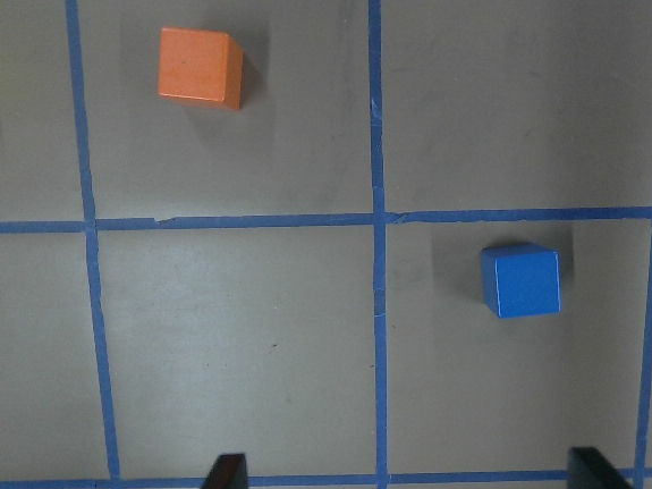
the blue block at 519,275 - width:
0.058 meters
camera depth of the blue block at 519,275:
0.402 meters
